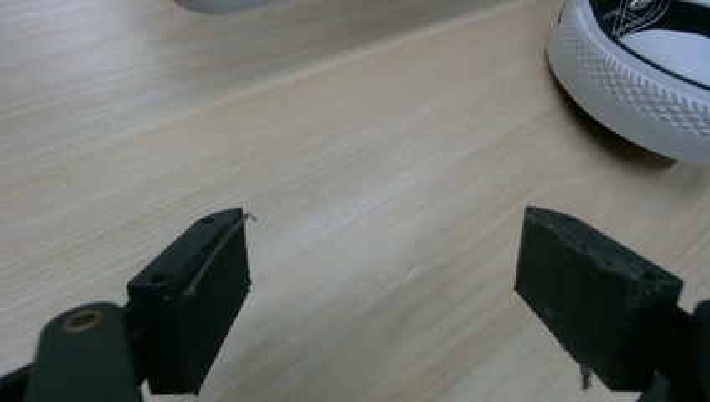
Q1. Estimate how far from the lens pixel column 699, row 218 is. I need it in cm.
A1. approximately 17.9 centimetres

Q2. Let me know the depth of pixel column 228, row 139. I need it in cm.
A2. approximately 15.7 centimetres

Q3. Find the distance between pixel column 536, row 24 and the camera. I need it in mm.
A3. approximately 256 millimetres

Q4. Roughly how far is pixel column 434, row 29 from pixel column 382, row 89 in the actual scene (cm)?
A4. approximately 7.3 centimetres

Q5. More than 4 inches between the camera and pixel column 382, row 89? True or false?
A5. true

